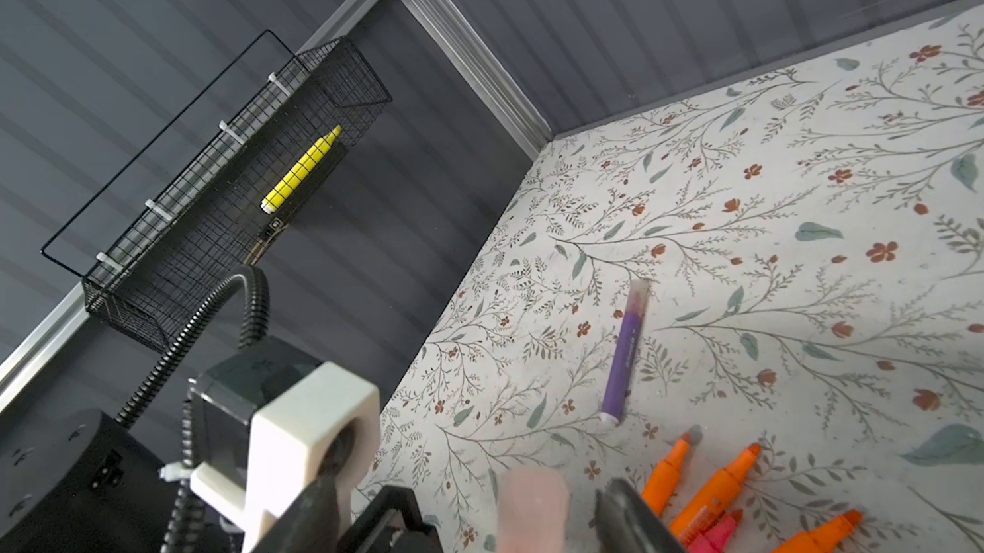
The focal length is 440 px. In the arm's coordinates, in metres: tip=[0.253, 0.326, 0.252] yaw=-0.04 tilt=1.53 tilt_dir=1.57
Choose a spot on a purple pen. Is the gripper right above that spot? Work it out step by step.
Purple pen: pixel (622, 365)
Spot straight below the gripper: below the image
Error right in the image ~ -0.022 m
Error up in the image ~ 0.227 m
Image right, in the arm's axes = (cos(yaw), sin(yaw)) = (cos(-0.04), sin(-0.04)) = (0.999, -0.040)
Image up, in the arm's axes = (-sin(yaw), cos(yaw)) = (0.040, 0.999)
Move = error right * image right + error up * image up = -0.022 * (0.999, -0.040) + 0.227 * (0.040, 0.999) = (-0.013, 0.228) m
Goal = tip + move = (0.253, 0.326) + (-0.013, 0.228) = (0.240, 0.554) m
Distance to move = sqrt((-0.013)**2 + 0.228**2) = 0.228 m
Lined up (within 0.02 m)? 0.228 >= 0.02, so no
